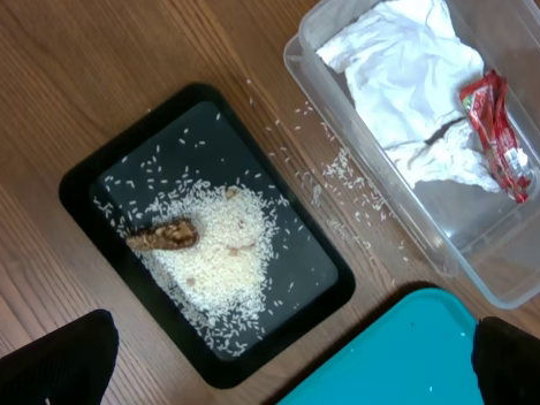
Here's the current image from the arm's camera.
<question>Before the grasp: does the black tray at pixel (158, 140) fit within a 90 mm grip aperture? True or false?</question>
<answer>False</answer>
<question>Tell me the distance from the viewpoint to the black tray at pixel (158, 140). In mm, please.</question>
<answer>Close to 393 mm.</answer>
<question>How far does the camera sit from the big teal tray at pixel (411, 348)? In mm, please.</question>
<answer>427 mm, roughly.</answer>
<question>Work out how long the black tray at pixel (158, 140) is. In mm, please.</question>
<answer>I'd guess 289 mm.</answer>
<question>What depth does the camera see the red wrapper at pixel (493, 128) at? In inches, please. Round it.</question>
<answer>The depth is 15 in.</answer>
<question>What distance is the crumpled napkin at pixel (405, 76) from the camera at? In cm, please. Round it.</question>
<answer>It's roughly 38 cm from the lens.</answer>
